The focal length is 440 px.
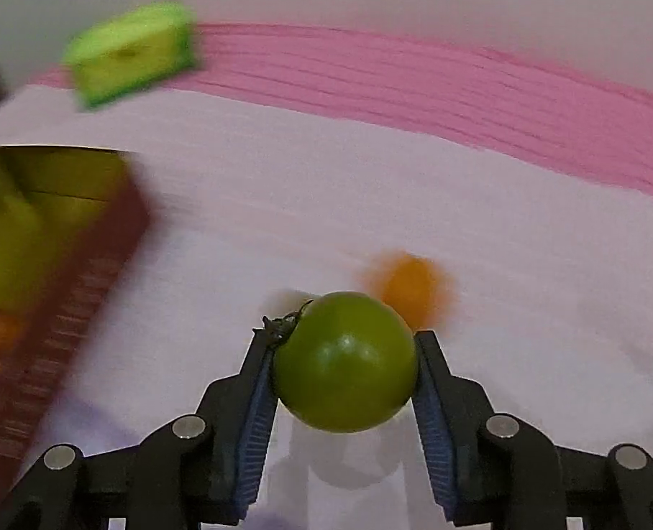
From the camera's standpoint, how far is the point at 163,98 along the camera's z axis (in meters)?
0.363

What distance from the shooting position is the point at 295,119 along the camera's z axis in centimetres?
31.2

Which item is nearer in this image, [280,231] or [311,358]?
[311,358]

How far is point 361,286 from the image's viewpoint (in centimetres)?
21.3

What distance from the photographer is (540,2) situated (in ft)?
0.977

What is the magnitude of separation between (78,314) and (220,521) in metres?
0.169

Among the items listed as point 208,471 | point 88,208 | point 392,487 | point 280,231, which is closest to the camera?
point 208,471

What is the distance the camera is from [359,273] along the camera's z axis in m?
0.218

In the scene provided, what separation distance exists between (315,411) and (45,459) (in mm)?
62

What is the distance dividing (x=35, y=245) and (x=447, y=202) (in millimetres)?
268

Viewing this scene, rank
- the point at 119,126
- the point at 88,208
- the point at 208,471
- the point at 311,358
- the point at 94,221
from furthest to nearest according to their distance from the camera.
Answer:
1. the point at 119,126
2. the point at 88,208
3. the point at 94,221
4. the point at 311,358
5. the point at 208,471

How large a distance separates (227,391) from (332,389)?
0.024m

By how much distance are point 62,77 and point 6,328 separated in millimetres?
409

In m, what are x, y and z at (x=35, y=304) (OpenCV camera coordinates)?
(-0.132, 0.021, 0.170)

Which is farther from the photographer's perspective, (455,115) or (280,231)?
(455,115)

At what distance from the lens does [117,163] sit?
23.3cm

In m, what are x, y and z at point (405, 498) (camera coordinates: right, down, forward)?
(0.029, 0.089, 0.149)

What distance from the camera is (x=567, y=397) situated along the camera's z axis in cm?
16.3

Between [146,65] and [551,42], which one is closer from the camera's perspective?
[551,42]

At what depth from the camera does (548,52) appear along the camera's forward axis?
32.8cm

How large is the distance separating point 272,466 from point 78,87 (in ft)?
1.240

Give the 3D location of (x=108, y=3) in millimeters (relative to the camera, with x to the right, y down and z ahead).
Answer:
(-333, -381, 518)

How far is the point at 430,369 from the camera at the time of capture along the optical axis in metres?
0.099
